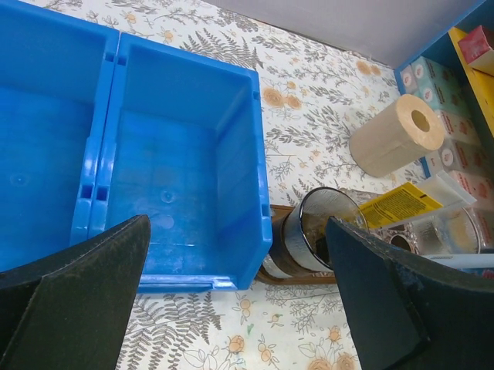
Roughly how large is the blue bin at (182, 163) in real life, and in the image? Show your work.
True span ≈ 24.3 cm
Opposite edges: (170, 290), (208, 58)
Apparent span = √((208 − 170)² + (290 − 58)²) = 235 px
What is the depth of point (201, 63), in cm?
32.2
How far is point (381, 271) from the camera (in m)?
0.09
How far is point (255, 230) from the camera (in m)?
0.28
